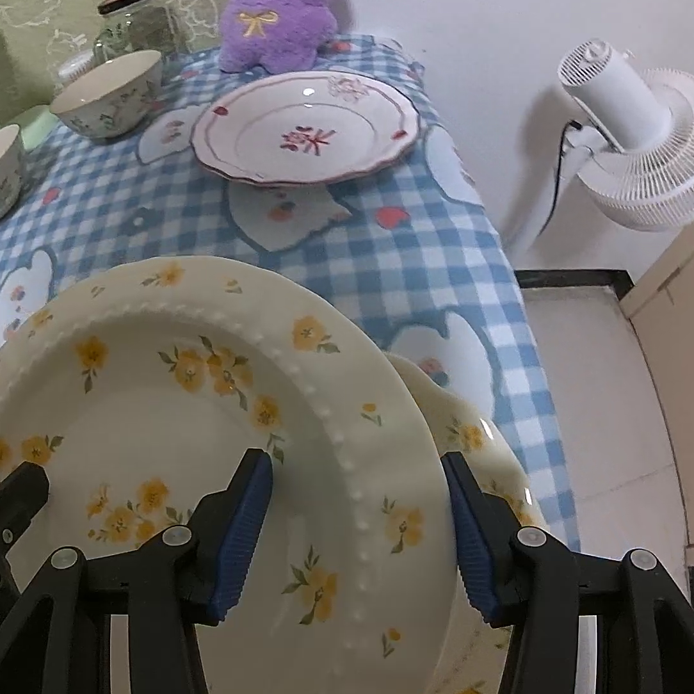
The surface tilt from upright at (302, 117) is 85 degrees.
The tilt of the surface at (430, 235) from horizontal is 0 degrees.
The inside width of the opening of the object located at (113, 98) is 11.3 centimeters.
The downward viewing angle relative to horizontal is 65 degrees.
